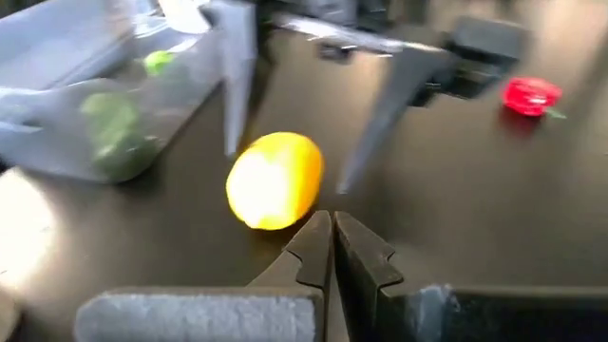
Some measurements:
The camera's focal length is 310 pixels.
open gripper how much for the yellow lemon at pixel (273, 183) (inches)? around 2.4 inches
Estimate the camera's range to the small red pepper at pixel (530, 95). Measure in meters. around 0.247 meters
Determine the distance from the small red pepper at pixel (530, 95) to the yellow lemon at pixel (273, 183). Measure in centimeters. around 22.9 centimeters
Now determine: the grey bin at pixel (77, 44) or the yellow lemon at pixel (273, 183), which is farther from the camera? the grey bin
